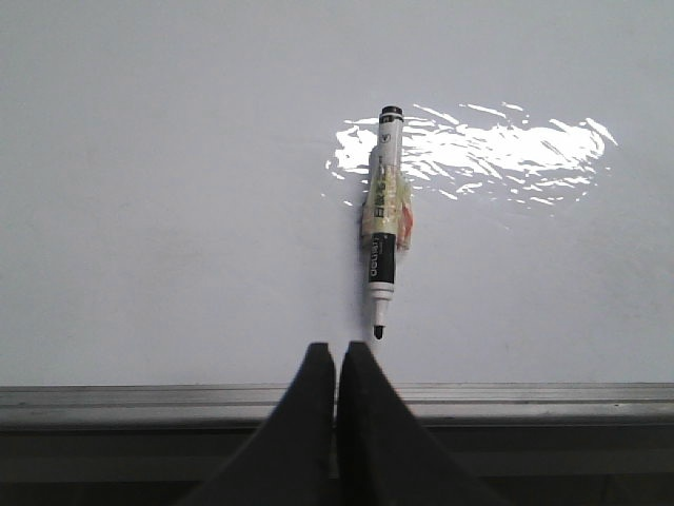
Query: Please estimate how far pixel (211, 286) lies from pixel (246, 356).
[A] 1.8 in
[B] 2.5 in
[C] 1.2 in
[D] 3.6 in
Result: A
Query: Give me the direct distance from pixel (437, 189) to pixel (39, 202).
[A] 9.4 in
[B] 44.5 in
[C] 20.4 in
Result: A
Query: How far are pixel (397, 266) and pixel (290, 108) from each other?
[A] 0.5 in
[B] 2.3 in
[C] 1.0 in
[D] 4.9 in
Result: D
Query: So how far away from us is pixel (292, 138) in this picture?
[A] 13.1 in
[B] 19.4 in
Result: A
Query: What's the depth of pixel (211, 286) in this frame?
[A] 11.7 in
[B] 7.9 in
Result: A
